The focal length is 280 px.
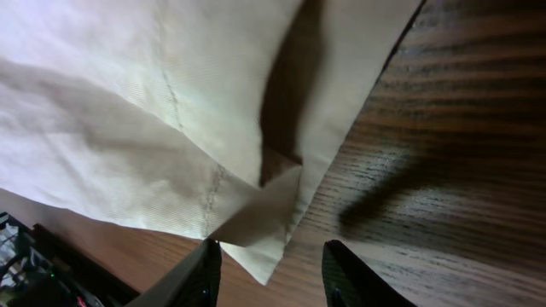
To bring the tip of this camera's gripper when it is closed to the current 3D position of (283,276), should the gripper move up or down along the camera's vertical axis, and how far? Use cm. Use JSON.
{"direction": "down", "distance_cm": 2.7}

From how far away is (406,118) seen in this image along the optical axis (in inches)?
2.76

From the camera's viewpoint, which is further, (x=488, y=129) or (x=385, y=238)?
(x=385, y=238)

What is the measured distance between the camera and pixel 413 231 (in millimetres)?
86

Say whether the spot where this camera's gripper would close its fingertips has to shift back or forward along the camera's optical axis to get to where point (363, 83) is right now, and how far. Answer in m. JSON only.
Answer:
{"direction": "back", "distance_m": 0.024}

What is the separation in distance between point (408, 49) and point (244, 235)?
0.089 meters

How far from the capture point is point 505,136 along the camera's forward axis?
61mm

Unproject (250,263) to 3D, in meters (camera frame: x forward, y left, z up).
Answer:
(0.132, 0.010, -0.053)

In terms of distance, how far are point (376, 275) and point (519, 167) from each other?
4.1cm

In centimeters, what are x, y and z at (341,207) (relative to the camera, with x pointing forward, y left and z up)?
(9.6, -2.5, -1.9)

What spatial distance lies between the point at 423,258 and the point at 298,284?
65 mm

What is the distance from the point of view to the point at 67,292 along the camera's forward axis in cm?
37.5

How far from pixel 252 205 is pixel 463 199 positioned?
6.7 centimetres

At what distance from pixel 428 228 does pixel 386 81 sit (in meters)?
0.047

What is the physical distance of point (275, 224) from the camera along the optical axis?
112 millimetres

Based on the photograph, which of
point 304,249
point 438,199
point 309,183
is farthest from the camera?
point 304,249

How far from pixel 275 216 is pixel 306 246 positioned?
2.1cm

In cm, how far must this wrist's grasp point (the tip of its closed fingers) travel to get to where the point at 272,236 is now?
2.3

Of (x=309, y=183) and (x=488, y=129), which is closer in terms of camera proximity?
(x=488, y=129)

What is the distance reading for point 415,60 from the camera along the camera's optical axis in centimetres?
6.2

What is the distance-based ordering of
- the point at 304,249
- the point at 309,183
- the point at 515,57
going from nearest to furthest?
1. the point at 515,57
2. the point at 309,183
3. the point at 304,249

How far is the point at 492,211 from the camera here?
0.230ft

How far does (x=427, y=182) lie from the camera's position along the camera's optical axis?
75 mm

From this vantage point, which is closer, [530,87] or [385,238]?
[530,87]

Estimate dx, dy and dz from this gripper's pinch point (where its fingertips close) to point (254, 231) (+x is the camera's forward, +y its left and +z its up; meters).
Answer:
(0.019, 0.006, 0.002)

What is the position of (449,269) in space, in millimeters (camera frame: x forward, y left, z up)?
(86, -56, -37)

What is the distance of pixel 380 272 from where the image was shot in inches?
4.01
